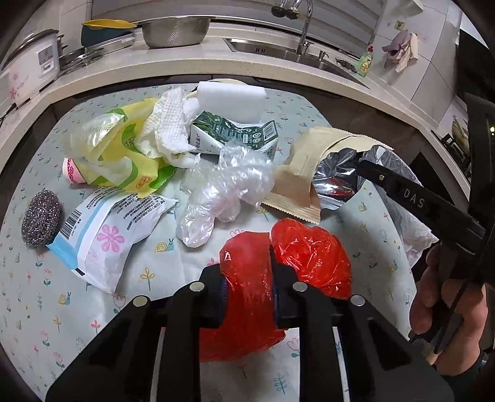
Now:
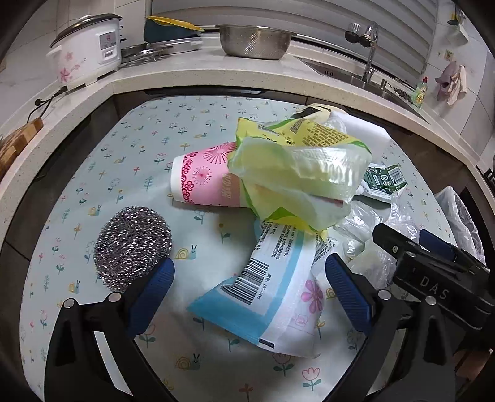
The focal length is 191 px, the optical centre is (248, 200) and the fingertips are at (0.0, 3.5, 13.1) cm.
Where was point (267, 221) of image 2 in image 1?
[96, 185]
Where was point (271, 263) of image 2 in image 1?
[83, 211]
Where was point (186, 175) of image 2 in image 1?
[70, 162]
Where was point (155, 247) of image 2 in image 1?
[45, 215]
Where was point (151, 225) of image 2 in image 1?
[43, 202]
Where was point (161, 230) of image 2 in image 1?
[49, 204]
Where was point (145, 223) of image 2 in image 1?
[42, 201]
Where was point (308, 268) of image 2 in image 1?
[106, 216]
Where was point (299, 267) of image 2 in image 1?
[99, 215]
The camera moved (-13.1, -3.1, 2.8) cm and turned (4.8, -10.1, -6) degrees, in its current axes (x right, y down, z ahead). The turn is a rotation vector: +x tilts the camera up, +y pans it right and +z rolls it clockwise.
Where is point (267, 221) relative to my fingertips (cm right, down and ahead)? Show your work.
Match in image 1: (96, 185)
Lens distortion: too large to triangulate
Depth ≈ 13.6 cm
Right of the camera = (x - centre x) · depth / focal length = (267 - 248) · 13.6 / 191 = 1.4 cm
Down from the camera = (y - centre y) · depth / focal length = (221 - 200) · 13.6 / 191 = 1.5 cm
From the fingertips = (right, down, depth) - fingertips = (1.4, 1.5, 13.6) - (0.0, 3.5, 13.1) = (1.4, -2.0, 0.5) cm
If I closed now, would that point be between the fingertips? maybe
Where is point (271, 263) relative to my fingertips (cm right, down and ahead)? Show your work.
Match in image 1: (83, 211)
Lens distortion: too large to triangulate
Depth ≈ 11.0 cm
Right of the camera = (x - centre x) · depth / focal length = (271 - 248) · 11.0 / 191 = 1.3 cm
Down from the camera = (y - centre y) · depth / focal length = (263 - 200) · 11.0 / 191 = 3.6 cm
From the fingertips = (right, down, depth) - fingertips = (1.3, 3.6, 11.0) - (0.0, 3.5, 13.1) = (1.3, 0.1, -2.1) cm
If I closed now, would that point be between the fingertips? yes
